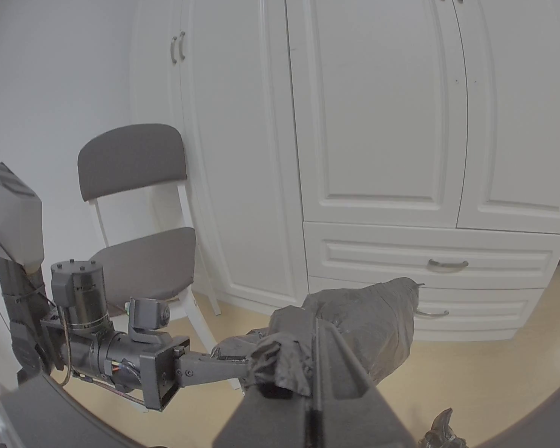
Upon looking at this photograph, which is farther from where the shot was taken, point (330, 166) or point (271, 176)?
point (271, 176)

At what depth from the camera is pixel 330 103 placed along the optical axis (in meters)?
0.39

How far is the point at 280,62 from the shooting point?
39.3cm

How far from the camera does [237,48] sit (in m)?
0.42

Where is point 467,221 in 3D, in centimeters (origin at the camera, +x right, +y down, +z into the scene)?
(43.9, -0.4, 33.5)

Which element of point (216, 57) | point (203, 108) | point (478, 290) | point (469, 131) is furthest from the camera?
point (203, 108)

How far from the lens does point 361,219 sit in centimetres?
45.8

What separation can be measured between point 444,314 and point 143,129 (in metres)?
1.10

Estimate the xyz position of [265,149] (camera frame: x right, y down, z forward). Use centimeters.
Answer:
(-4.1, -19.6, 50.2)

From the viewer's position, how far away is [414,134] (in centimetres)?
33.2

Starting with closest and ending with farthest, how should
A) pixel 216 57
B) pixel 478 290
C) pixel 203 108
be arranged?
pixel 478 290, pixel 216 57, pixel 203 108

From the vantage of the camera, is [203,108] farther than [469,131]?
Yes

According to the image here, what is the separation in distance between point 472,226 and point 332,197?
1.191 ft

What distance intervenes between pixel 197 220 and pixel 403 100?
752mm

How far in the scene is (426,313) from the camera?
1.516ft

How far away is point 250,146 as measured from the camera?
1.704 feet

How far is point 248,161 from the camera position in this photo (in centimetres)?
54.0

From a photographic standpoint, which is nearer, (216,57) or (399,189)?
(399,189)

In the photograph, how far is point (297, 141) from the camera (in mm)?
457

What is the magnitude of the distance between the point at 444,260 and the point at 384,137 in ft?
1.13

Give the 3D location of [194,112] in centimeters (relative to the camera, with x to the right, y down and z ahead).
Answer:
(-28.3, -35.4, 56.0)

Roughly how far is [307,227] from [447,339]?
635mm

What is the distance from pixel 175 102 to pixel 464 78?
0.83 m
